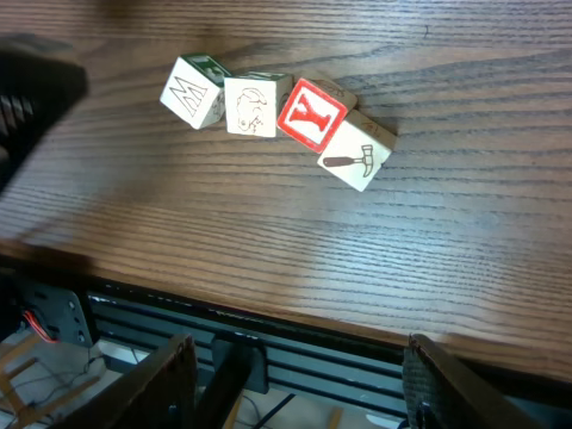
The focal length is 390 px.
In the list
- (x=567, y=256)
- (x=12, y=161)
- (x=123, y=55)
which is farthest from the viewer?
(x=123, y=55)

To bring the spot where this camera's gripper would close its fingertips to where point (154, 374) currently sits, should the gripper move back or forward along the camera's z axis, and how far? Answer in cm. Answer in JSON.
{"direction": "back", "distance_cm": 2.4}

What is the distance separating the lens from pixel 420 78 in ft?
0.67

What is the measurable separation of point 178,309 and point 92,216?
4.29 inches

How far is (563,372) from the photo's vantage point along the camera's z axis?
0.25 metres

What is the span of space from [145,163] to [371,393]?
9.56 inches

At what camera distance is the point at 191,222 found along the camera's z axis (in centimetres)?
30.2

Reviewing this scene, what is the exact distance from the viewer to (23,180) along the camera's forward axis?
0.35 meters

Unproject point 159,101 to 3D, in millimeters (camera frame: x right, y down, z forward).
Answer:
(-86, -77, 264)

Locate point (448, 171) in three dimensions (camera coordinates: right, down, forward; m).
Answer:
(0.094, -0.025, 0.220)

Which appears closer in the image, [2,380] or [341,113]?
[341,113]

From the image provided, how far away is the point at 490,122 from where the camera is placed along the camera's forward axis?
201mm

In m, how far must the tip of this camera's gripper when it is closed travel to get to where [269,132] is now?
0.14

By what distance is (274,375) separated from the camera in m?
0.32

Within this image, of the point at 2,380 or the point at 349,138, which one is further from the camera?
the point at 2,380

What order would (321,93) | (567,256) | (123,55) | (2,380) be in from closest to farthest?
(321,93)
(567,256)
(123,55)
(2,380)

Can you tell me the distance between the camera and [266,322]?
31.1 cm

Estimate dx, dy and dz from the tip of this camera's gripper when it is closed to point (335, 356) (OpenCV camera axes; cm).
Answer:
(3.4, 7.1, 19.1)

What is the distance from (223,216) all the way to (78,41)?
0.15 m

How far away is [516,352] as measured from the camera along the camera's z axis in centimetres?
25.5

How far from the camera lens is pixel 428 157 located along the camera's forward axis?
0.724 feet

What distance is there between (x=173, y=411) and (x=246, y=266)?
8.70 inches

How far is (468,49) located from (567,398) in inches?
8.54

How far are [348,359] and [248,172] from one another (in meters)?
0.15

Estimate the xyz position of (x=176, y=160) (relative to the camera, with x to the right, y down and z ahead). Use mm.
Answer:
(-78, -39, 281)

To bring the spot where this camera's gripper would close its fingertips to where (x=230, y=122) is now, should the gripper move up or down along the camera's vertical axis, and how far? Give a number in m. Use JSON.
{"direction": "up", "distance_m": 0.087}

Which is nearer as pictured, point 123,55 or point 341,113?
point 341,113
